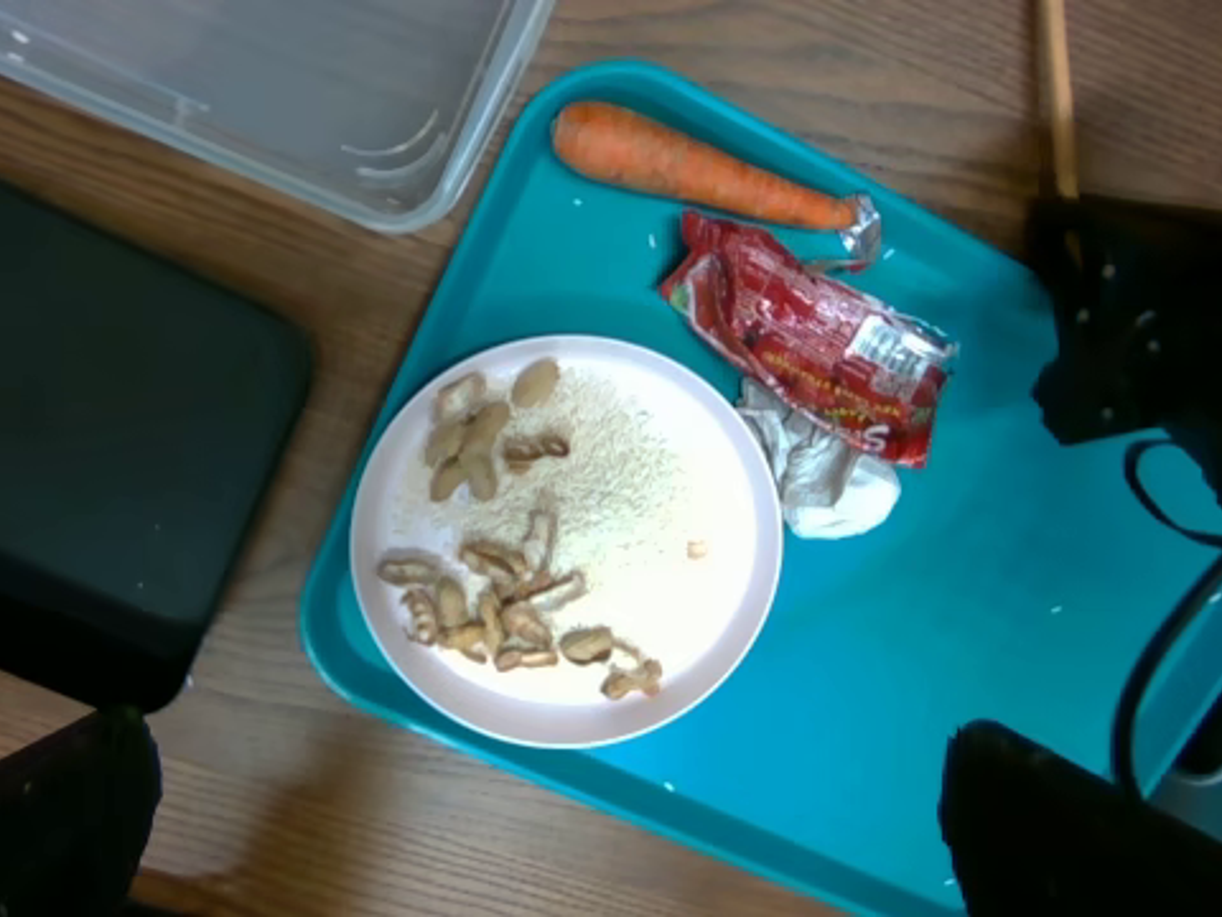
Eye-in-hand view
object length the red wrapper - 119 millimeters
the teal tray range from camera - 394 millimeters
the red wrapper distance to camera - 352 millimeters
